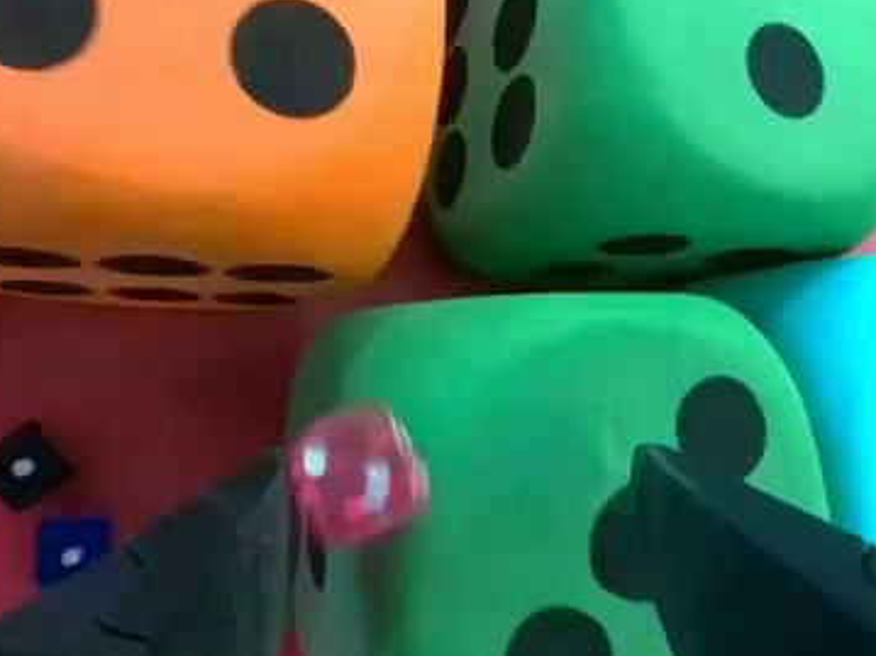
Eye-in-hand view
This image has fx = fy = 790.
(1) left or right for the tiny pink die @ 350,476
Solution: Left, that's it.
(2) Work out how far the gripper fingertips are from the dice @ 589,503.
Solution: The fingertips are 1.8 cm from the dice @ 589,503.
